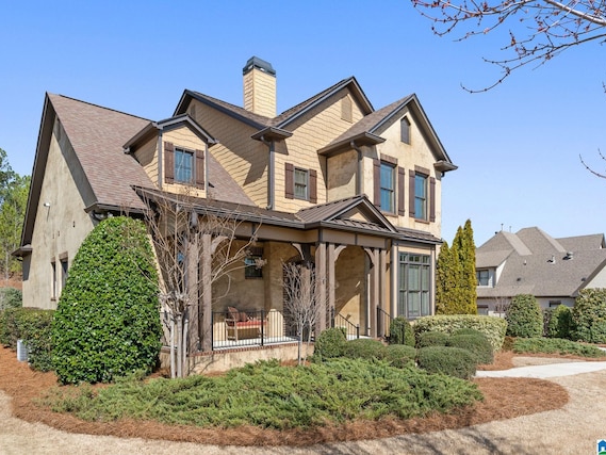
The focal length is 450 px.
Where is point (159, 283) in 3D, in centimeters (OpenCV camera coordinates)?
(-341, 134, 1057)

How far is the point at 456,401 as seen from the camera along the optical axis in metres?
7.71

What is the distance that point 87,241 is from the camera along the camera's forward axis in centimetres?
1028

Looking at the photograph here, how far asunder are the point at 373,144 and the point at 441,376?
976 cm

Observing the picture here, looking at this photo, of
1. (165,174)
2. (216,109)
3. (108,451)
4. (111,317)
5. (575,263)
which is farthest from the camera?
(575,263)

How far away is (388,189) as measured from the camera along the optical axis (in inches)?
694

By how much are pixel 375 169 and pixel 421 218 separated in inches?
141

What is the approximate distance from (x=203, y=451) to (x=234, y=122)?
13328mm

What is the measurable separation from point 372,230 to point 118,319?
8.09 m

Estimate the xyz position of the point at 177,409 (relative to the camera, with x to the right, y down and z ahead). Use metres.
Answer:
(-2.05, 2.97, 7.28)

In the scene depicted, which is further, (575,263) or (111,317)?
(575,263)

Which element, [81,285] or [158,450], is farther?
[81,285]

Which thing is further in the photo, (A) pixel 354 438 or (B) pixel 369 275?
(B) pixel 369 275

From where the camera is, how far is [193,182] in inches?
561

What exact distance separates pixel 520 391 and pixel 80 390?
8.79 metres

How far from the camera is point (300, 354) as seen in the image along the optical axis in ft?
40.0

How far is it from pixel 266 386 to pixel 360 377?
1877 millimetres

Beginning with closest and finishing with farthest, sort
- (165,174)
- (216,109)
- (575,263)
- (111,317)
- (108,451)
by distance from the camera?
1. (108,451)
2. (111,317)
3. (165,174)
4. (216,109)
5. (575,263)

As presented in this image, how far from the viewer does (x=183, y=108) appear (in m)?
20.2

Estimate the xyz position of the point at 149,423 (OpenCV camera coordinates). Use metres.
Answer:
(-2.32, 2.96, 6.75)

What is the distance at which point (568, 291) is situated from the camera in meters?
30.6

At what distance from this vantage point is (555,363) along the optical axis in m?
14.0

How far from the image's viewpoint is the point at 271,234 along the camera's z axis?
12886 millimetres
